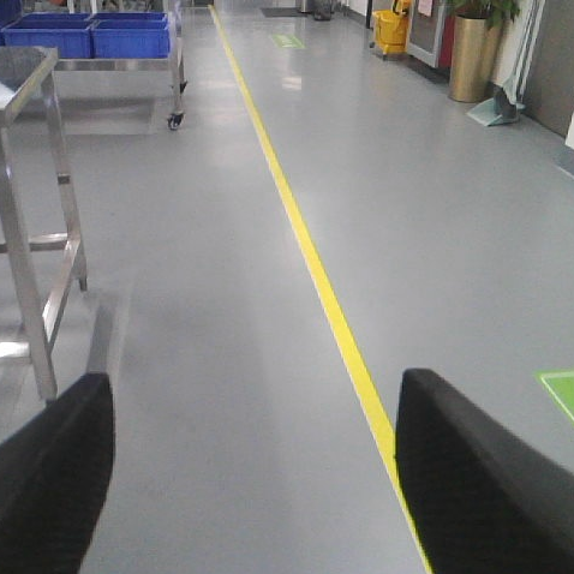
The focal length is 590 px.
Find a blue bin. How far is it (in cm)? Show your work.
Position in the image: (119, 39)
Edge pixels: (94, 38), (168, 39)
Span in the image = √((168 − 94)² + (39 − 38)²) = 74 px
Actual span ≈ 40.6 cm
Distance from the camera = focal length × actual span / span in the image = 590 × 40.6 / 74 = 323.7 cm
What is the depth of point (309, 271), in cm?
211.4
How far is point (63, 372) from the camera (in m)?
1.62
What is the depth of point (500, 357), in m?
1.72
